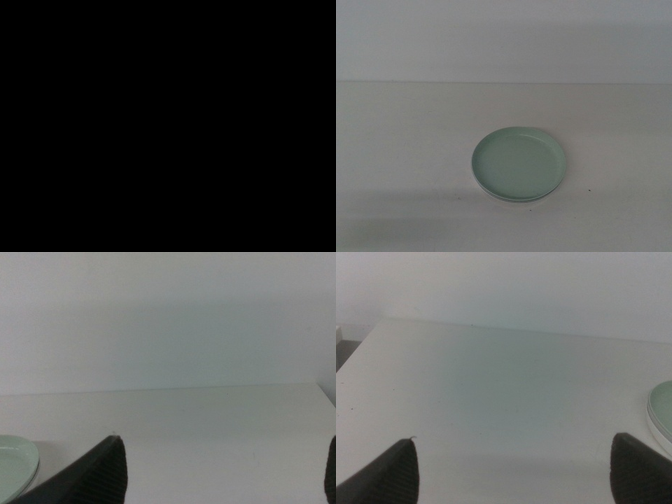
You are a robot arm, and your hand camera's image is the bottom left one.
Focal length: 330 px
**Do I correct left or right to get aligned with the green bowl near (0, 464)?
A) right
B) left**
B

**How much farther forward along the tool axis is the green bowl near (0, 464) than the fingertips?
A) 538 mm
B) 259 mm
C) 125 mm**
B

